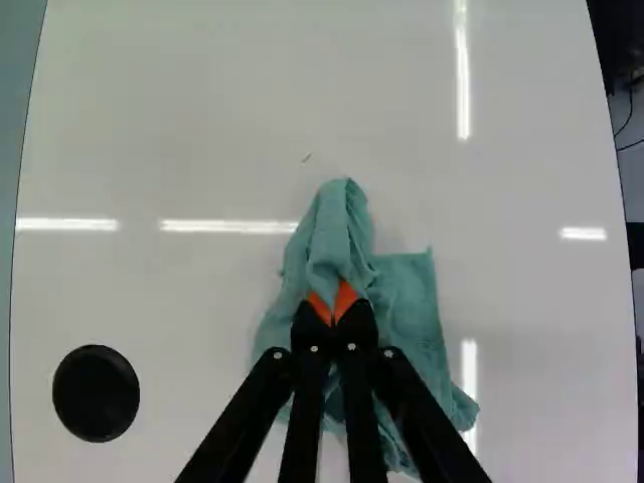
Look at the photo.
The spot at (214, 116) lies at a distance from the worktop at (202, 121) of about 12 mm.
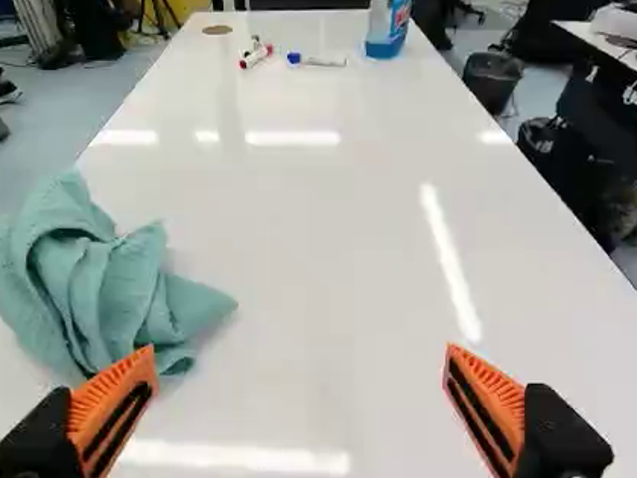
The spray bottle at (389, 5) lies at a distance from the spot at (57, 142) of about 2172 mm.
